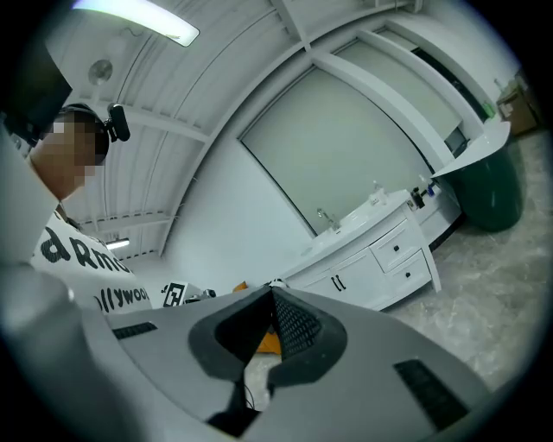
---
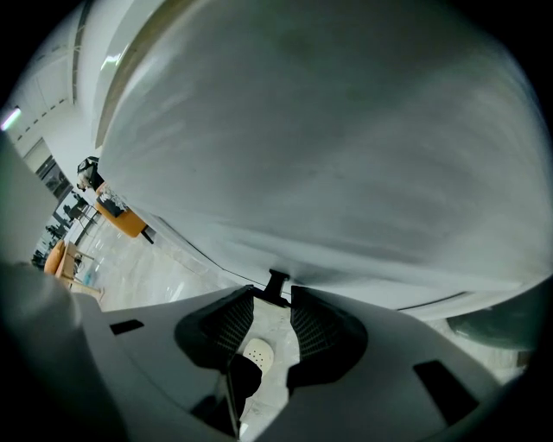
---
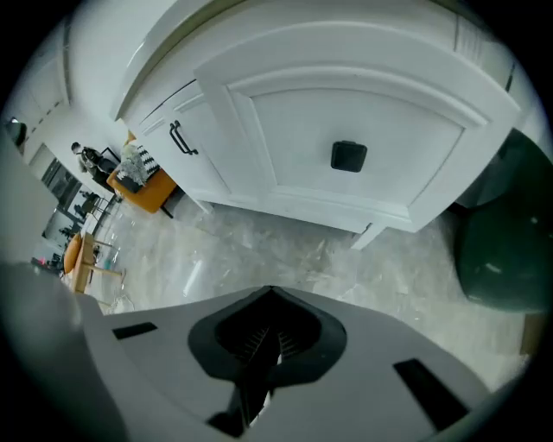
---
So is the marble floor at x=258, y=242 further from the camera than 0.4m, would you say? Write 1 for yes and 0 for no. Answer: 1
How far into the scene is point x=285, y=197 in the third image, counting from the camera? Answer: The depth of point x=285, y=197 in the third image is 0.42m.
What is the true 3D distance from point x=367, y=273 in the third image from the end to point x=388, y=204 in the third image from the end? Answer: Measured in 3D, the distance from point x=367, y=273 in the third image from the end to point x=388, y=204 in the third image from the end is 0.45m.
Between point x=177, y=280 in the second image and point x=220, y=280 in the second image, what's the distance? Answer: Between point x=177, y=280 in the second image and point x=220, y=280 in the second image, the distance is 0.32m.
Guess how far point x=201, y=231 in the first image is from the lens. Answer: Point x=201, y=231 in the first image has a depth from the camera of 2.08m.
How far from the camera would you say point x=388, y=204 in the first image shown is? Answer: The estimated depth of point x=388, y=204 in the first image shown from the camera is 0.60m.
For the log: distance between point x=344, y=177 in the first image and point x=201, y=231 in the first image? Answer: From point x=344, y=177 in the first image to point x=201, y=231 in the first image it is 2.26m.
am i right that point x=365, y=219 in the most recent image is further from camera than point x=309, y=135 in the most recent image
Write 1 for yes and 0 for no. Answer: 1
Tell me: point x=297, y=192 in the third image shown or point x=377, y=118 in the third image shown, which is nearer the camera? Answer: The nearer to the camera, of point x=297, y=192 in the third image shown and point x=377, y=118 in the third image shown, is point x=377, y=118 in the third image shown.
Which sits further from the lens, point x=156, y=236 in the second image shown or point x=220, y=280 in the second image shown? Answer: Out of point x=220, y=280 in the second image shown and point x=156, y=236 in the second image shown, the one further from the camera is point x=156, y=236 in the second image shown.
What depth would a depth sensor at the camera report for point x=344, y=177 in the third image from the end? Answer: Relative to the camera, point x=344, y=177 in the third image from the end sits at a depth of 1.26m.
